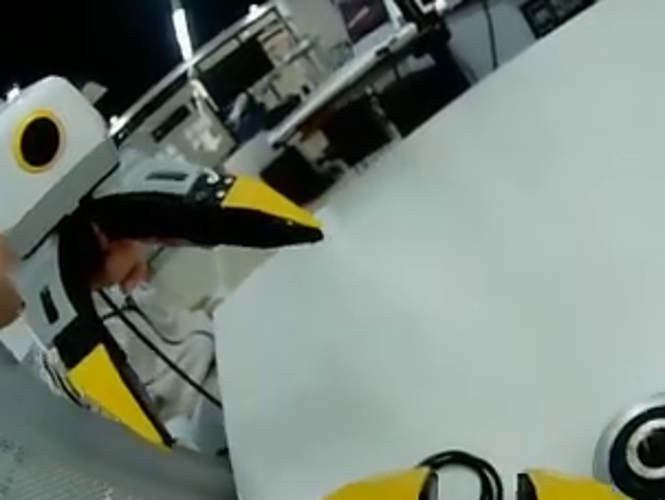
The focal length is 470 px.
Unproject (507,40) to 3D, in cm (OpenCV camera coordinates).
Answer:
(64.7, -83.6, 161.3)

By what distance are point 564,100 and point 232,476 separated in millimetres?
413

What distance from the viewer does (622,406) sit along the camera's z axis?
135mm

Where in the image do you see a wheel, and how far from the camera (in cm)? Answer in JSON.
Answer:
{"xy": [663, 452], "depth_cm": 9.6}

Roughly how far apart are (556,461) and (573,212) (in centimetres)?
15.3

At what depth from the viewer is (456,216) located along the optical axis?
32.7 centimetres

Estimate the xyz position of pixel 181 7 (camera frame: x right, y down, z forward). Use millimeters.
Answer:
(-1448, -2009, 3529)

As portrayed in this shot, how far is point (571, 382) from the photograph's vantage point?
6.25 inches

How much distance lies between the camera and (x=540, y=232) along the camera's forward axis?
0.246 meters

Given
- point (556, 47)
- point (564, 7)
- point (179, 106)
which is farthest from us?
point (179, 106)

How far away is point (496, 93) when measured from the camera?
0.505 meters

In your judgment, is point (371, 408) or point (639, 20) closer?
point (371, 408)

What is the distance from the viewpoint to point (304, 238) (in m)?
0.197

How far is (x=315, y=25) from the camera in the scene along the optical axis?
415.8cm

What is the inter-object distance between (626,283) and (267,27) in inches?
184.50

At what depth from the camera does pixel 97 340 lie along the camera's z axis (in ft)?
0.553

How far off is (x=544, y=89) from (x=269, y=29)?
14.378 ft

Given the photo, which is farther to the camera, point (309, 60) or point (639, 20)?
point (309, 60)
